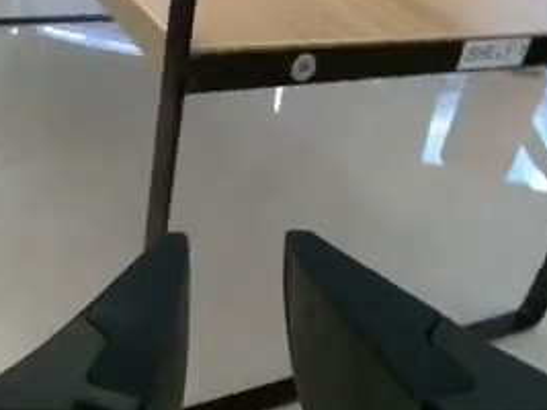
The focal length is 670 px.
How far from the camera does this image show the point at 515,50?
217mm

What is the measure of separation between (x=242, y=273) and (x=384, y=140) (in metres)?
0.186

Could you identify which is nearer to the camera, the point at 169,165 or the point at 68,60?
the point at 169,165

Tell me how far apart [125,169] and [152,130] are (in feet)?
0.164

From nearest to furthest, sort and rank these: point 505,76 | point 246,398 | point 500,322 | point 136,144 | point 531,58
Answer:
point 531,58
point 246,398
point 500,322
point 136,144
point 505,76

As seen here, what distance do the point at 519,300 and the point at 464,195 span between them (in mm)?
90

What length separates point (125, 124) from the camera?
41.3 cm

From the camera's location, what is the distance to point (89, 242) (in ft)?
1.035

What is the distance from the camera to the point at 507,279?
1.187 feet

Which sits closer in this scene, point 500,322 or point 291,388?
point 291,388

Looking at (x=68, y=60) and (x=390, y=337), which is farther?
(x=68, y=60)

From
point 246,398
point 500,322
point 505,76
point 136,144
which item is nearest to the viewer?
point 246,398

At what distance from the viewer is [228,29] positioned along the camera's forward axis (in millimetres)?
172

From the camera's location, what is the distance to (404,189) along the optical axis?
41.5 cm

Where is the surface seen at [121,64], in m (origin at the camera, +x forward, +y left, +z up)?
(0.482, 0.114, 0.105)

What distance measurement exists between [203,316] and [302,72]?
0.481 ft

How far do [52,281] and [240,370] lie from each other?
91 millimetres

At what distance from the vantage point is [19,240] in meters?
0.304

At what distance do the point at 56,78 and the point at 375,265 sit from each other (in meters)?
0.253

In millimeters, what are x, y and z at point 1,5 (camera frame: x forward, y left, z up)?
(536, 236, 173)

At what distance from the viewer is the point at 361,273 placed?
92mm

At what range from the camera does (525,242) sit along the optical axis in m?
0.393

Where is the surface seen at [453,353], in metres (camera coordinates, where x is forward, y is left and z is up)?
(0.071, -0.017, -0.014)
